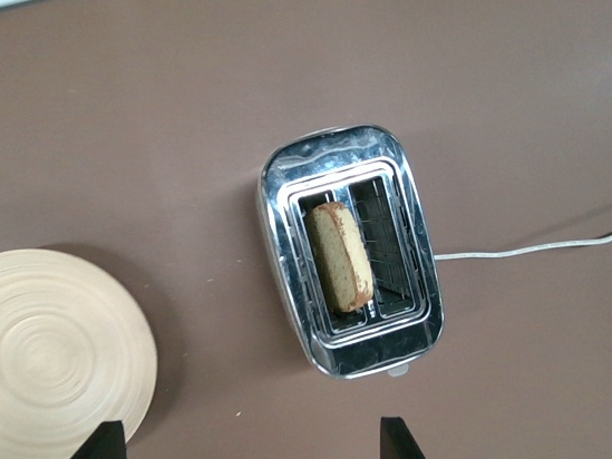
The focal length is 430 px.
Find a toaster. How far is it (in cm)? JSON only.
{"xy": [297, 280], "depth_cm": 42.1}
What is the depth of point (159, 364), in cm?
59.4
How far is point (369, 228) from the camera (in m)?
0.466
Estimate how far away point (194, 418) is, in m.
0.603
